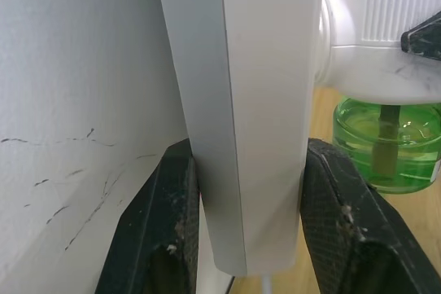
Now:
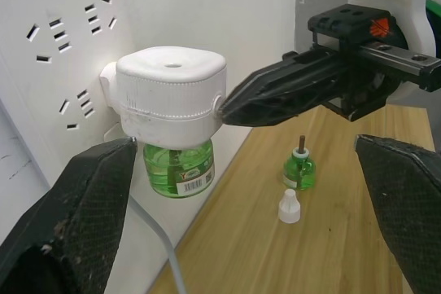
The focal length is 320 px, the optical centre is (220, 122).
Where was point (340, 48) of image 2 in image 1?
out of view
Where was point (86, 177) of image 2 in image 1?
on the gripper
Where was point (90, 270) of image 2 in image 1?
on the gripper
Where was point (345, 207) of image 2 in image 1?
hidden
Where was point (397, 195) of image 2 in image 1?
on the gripper
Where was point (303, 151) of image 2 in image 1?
hidden
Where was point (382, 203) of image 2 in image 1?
on the gripper
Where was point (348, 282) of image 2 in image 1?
out of view
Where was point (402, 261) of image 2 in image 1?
on the gripper
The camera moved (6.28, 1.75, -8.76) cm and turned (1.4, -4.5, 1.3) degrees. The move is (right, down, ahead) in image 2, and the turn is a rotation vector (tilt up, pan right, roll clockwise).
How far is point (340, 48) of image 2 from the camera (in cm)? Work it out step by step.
Same point in image 1: out of view, so can't triangulate
Estimated depth ≈ 17.4 cm
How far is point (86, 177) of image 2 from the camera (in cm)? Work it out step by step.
Same point in image 1: it moves with the camera, so can't triangulate
Estimated depth ≈ 7.0 cm
